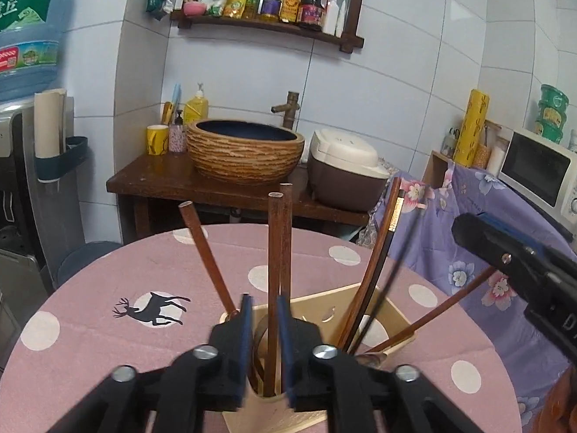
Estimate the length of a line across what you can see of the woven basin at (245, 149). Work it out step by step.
Real size ≈ 33.7 cm
Edges: (187, 145), (299, 160)
Size in the image = sqrt((299 - 187)^2 + (160 - 145)^2) = 113 px
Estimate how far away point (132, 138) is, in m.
0.802
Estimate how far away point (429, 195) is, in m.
0.714
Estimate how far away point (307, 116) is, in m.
1.035
